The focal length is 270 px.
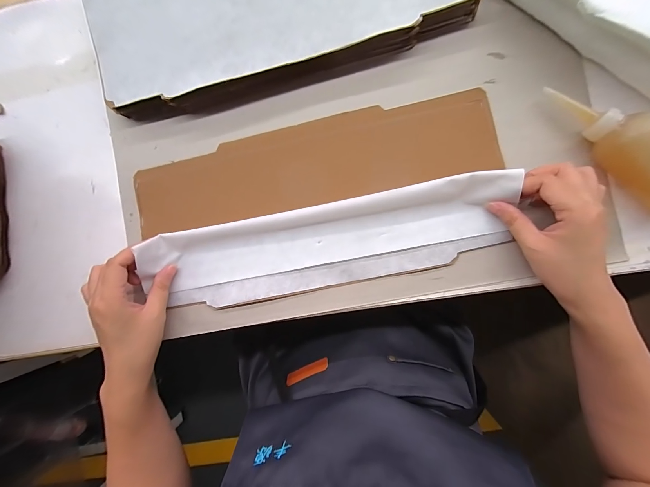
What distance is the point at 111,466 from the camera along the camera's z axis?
0.933 feet

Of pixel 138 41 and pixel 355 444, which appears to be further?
pixel 138 41

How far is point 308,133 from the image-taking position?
0.336 meters

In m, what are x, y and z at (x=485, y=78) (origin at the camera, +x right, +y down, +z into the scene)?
(0.178, -0.183, 0.305)

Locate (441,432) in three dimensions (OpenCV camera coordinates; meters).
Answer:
(0.102, 0.167, 0.241)

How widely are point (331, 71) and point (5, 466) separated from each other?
1235mm

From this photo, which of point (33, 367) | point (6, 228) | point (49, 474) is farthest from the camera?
point (49, 474)

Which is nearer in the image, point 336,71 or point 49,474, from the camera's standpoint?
point 336,71

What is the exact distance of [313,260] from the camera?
1.039 feet

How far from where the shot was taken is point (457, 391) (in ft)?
1.198

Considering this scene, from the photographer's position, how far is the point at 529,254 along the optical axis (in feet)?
0.879

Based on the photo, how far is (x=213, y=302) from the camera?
12.70 inches

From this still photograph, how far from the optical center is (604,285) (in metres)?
0.246

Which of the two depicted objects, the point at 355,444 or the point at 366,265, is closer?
the point at 355,444

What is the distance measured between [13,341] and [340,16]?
1.816 feet

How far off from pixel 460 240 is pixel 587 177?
0.399 feet

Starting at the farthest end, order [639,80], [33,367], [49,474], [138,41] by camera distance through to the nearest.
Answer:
[49,474] → [33,367] → [138,41] → [639,80]

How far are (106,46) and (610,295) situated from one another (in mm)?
593

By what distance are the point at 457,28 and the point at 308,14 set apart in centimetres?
16.8

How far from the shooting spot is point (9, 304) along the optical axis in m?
0.344

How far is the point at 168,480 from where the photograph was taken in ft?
1.020

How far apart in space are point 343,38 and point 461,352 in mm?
445

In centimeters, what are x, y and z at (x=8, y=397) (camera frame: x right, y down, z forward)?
(-81.8, 40.0, 70.8)
